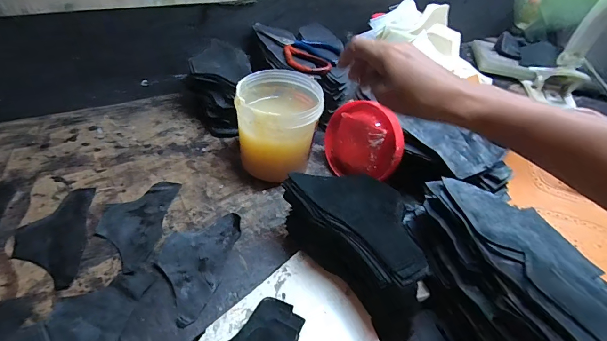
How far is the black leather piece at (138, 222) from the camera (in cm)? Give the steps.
Endpoints: (165, 181), (125, 272)
Real size ≈ 12.9 cm
Size in pixels = √((165 - 125)² + (272 - 181)²) = 99 px
Focal length ≈ 340 px
Depth = focal length × real size / size in pixels = 340 × 12.9 / 99 = 44.3 cm
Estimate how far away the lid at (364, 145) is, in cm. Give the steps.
Endpoints: (370, 100), (370, 177)
Real size ≈ 11.1 cm
Size in pixels = 177 - 100 = 77 px
Depth = focal length × real size / size in pixels = 340 × 11.1 / 77 = 49.0 cm
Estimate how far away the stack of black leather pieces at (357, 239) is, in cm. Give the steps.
Endpoints: (292, 173), (418, 304)
Real size ≈ 20.0 cm
Size in pixels = √((418 - 292)² + (304 - 173)²) = 182 px
Depth = focal length × real size / size in pixels = 340 × 20.0 / 182 = 37.4 cm
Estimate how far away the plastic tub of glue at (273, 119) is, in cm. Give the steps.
Endpoints: (279, 69), (279, 182)
Real size ≈ 17.0 cm
Size in pixels = 182 - 69 = 113 px
Depth = focal length × real size / size in pixels = 340 × 17.0 / 113 = 51.2 cm
